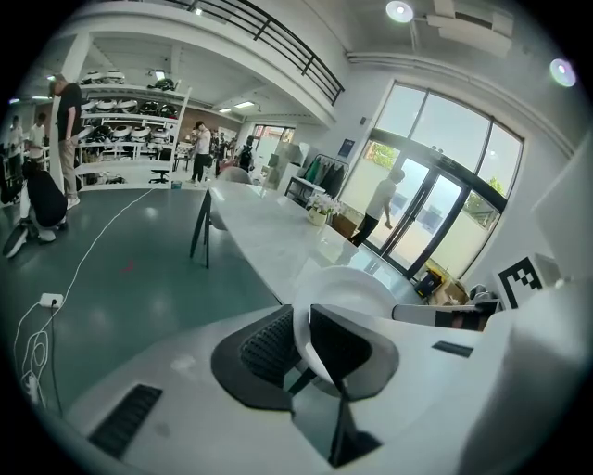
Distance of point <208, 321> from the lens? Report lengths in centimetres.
71.6
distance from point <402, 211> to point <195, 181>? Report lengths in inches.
193.8
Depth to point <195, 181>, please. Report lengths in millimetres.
2883
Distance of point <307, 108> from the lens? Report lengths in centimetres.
241.5
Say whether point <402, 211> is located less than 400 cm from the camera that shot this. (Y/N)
Y
